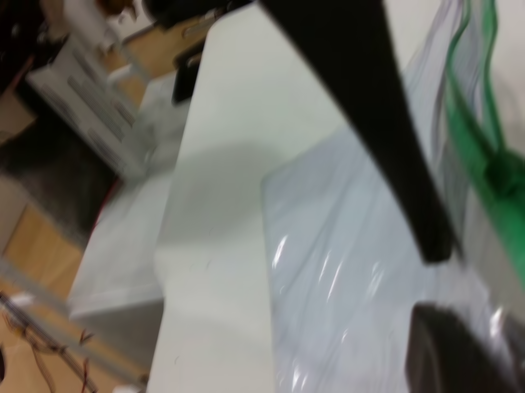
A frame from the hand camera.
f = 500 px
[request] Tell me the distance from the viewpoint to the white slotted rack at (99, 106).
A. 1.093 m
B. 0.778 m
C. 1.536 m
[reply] A. 1.093 m
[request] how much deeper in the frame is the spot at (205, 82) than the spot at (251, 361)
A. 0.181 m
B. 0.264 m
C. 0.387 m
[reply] B. 0.264 m
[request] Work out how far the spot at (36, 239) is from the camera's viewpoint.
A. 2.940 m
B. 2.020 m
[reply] B. 2.020 m
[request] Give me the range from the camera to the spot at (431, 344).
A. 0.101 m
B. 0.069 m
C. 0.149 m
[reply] A. 0.101 m
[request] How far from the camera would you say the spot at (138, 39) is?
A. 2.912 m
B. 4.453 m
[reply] A. 2.912 m
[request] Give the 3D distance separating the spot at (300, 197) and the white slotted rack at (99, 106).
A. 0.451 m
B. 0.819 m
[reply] B. 0.819 m
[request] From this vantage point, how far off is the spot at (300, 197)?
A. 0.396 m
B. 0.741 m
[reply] A. 0.396 m
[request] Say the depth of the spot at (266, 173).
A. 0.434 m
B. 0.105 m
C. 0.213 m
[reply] A. 0.434 m
